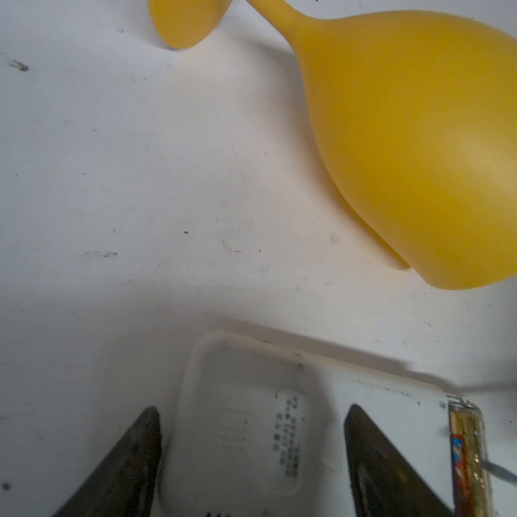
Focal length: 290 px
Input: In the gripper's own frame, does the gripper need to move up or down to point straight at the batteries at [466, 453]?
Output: For pointing at the batteries at [466, 453], the required vertical shift in the gripper's own frame is down.
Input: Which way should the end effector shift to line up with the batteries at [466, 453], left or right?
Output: Pretty sure it's right.
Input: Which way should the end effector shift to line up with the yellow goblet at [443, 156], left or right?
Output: Pretty sure it's right.
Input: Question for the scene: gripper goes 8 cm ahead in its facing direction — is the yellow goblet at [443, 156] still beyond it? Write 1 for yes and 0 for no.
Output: 0
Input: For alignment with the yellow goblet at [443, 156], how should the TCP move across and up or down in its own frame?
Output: You'd move 0.063 m to the right and 0.071 m up.
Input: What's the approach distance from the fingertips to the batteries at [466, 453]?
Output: Approximately 0.008 m.
